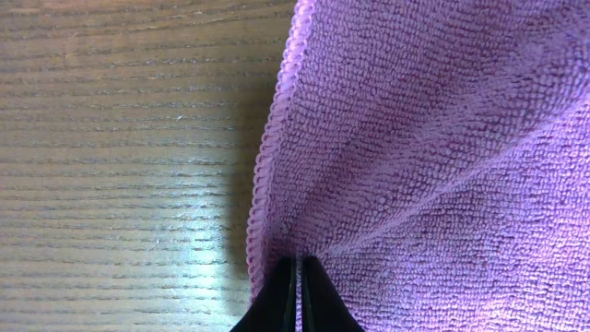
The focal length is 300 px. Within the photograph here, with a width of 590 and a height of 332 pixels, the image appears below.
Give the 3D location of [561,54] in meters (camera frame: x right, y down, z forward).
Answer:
(0.065, -0.027, 0.073)

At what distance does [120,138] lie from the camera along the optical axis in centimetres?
8.7

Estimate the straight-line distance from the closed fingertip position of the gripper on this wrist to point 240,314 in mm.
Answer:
24

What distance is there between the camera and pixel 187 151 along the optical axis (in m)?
0.087

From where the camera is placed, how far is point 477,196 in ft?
0.279

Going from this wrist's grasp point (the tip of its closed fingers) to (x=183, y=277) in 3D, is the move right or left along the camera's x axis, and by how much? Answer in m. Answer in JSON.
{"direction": "left", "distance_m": 0.036}

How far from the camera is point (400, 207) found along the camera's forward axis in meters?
0.083

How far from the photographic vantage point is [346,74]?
3.09 inches

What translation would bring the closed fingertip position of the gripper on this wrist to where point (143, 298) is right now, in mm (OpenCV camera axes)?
(-50, 10, 3)

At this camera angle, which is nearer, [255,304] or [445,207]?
[255,304]

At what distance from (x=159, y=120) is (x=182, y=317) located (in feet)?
0.214

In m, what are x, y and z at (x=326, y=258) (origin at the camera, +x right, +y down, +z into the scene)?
(0.009, 0.028, 0.090)

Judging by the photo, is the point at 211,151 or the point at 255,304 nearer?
the point at 255,304

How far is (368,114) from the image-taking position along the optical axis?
0.082m

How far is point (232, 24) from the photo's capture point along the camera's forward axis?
3.14 inches

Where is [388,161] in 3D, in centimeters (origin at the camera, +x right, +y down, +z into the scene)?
(2.5, -0.1, 8.3)

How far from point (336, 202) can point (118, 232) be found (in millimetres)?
69

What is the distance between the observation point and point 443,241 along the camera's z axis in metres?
0.088

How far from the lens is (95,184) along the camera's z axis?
3.57 inches

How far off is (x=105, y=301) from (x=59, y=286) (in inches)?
0.63

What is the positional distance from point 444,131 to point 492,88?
0.016 m

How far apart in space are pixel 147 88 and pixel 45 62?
3.0 cm

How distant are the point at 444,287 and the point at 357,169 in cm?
4.6
